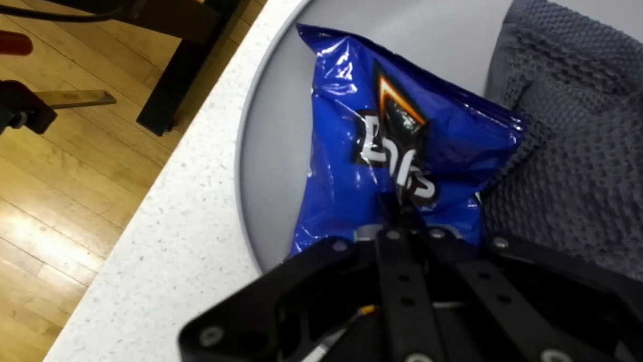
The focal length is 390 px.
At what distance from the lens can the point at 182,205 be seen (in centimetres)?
22.7

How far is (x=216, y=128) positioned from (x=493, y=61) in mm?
154

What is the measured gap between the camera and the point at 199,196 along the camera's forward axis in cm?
22.6

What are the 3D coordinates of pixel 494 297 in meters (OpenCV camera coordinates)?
(0.039, 0.026, 0.088)

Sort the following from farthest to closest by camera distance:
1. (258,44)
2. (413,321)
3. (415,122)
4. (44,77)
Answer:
(44,77), (258,44), (415,122), (413,321)

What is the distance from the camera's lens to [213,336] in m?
0.085

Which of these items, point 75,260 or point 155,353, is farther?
point 75,260

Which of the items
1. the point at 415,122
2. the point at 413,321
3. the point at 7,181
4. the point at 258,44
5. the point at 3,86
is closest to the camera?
the point at 413,321

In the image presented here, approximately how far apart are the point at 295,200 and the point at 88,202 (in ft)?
3.731

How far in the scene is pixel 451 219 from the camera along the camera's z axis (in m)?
0.165

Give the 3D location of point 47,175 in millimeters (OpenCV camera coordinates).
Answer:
(-789, -17, 1116)

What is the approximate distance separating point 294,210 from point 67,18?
0.212 metres

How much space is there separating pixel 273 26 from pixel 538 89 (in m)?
0.136

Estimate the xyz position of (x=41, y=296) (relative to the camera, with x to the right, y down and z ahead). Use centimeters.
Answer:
(-88.1, 36.2, 122.3)

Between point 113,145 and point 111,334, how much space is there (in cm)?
97.6

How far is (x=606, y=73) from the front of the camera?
0.189 metres

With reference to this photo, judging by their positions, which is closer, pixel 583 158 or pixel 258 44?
pixel 583 158

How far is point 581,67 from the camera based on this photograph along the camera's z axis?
0.192 metres

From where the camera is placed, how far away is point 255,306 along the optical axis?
0.093 meters

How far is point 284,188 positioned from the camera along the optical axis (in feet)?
0.715

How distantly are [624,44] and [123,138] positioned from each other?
1147mm

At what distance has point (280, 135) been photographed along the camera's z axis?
208 mm

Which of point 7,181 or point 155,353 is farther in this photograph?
point 7,181
